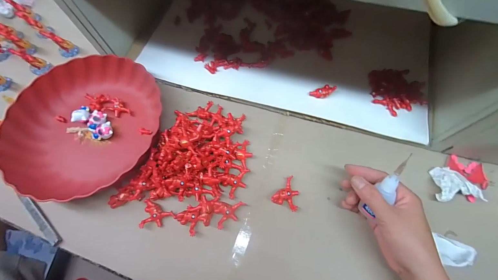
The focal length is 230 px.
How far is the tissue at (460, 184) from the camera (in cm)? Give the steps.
Endpoints: (429, 170), (487, 201)
Physical span ~ 9.6 cm
Apparent span = sqrt((487 - 429)**2 + (201 - 170)**2) = 66 px
Distance = focal length * physical span / apparent span = 230 * 9.6 / 66 = 33.5 cm
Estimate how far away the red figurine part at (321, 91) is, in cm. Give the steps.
Endpoints: (311, 96), (335, 85)
Physical span ~ 4.4 cm
Apparent span = sqrt((335 - 311)**2 + (96 - 85)**2) = 26 px
Distance = focal length * physical span / apparent span = 230 * 4.4 / 26 = 38.9 cm
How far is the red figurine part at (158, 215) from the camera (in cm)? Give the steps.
Endpoints: (138, 226), (174, 214)
Physical span ~ 5.4 cm
Apparent span = sqrt((174 - 138)**2 + (226 - 214)**2) = 38 px
Distance = focal length * physical span / apparent span = 230 * 5.4 / 38 = 32.7 cm
